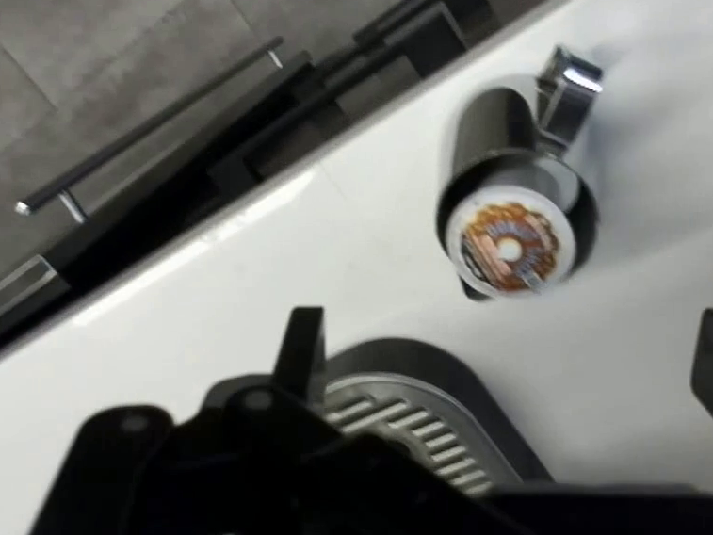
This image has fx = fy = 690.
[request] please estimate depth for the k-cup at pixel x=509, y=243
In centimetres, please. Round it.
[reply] Approximately 26 centimetres.
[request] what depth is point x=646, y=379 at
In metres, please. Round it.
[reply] Maybe 0.41 metres.
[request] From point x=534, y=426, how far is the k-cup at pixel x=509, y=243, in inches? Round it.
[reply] About 9 inches apart.
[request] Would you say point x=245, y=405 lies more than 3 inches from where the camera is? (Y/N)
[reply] Y
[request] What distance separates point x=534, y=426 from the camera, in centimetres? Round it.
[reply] 44 centimetres or so.
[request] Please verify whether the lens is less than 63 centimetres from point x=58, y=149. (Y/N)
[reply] N
